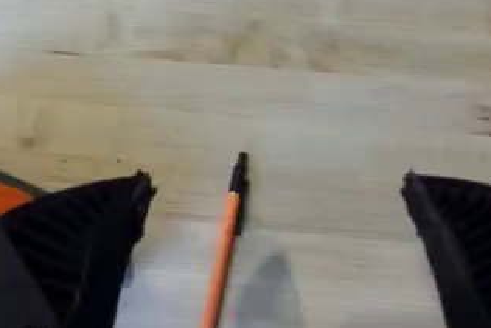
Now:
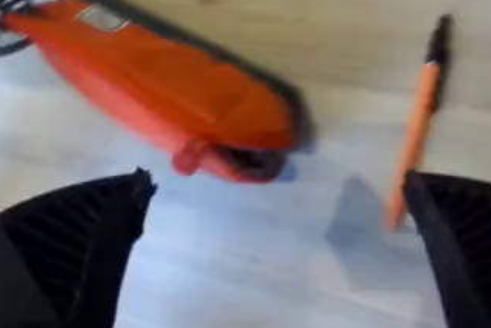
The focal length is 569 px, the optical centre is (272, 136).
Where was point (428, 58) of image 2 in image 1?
[231, 188]
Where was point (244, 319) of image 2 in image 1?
out of view
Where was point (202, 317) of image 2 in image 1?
out of view
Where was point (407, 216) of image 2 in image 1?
out of view
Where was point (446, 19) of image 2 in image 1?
[244, 155]
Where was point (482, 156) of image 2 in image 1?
[282, 270]
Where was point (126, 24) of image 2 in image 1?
out of view
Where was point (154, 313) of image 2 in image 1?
out of view
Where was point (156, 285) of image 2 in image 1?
out of view
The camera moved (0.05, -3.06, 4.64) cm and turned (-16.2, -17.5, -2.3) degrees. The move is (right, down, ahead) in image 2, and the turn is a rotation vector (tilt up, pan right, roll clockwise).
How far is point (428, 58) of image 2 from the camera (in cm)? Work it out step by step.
Same point in image 1: (231, 188)
Lens distortion: small
Corrected for the turn = (231, 188) rotated by (16.2, 17.5, 2.3) degrees = (410, 25)
Disparity in y = 25 - 58 = -33 px
Pixels from centre = 25 - 136 = -111 px
Depth = (focal length * move down - pixels from centre * move ahead) / disparity = (569 * (-3.06) - (-111) * 4.64) / (-33) = (-1741.14 - (-515.04)) / (-33) = -1226.1 / (-33) = 37.2 cm
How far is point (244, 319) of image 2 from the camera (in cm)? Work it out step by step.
Same point in image 1: out of view, so can't triangulate
Depth ~ 42.1 cm
